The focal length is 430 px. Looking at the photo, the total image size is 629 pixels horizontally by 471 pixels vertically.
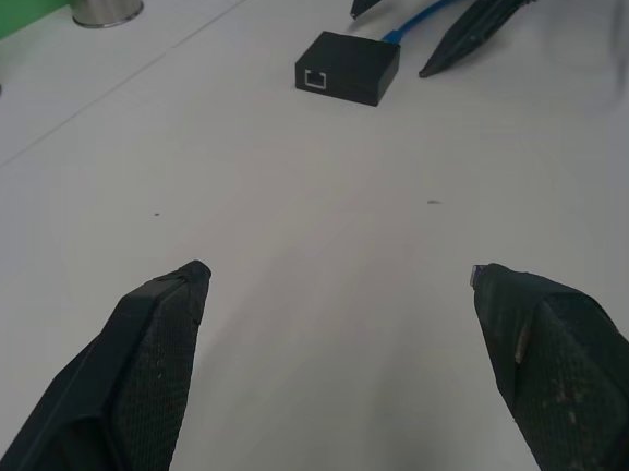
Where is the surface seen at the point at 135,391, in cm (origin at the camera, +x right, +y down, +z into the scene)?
(-2.7, 2.3, 6.3)

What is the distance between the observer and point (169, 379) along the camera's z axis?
0.08 metres

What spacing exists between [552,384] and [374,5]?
0.35 metres

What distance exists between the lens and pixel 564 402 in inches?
2.63

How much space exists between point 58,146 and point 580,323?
28.7 centimetres

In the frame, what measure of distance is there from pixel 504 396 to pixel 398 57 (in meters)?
0.26

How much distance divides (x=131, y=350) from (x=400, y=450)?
0.348 ft

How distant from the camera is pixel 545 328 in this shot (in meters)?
0.07

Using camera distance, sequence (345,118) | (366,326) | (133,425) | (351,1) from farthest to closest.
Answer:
(351,1) → (345,118) → (366,326) → (133,425)

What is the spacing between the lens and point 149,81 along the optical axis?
0.999 feet

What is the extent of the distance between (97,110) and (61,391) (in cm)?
27.1

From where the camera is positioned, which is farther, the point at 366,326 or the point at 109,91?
the point at 109,91

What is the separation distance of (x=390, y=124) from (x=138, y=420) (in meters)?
0.23

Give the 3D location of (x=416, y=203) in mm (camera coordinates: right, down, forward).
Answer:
(51, -16, 215)

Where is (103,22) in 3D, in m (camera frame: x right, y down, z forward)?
(-0.182, -0.183, 0.364)

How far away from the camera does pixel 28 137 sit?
26.9cm

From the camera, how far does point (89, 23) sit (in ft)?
1.20

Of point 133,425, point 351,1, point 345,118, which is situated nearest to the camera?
point 133,425

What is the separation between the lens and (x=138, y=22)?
1.202ft

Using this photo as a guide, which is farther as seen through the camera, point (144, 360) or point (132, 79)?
point (132, 79)

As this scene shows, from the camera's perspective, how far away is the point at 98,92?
29.9 cm

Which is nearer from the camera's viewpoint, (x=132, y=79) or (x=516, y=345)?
(x=516, y=345)

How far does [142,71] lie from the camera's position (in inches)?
12.38
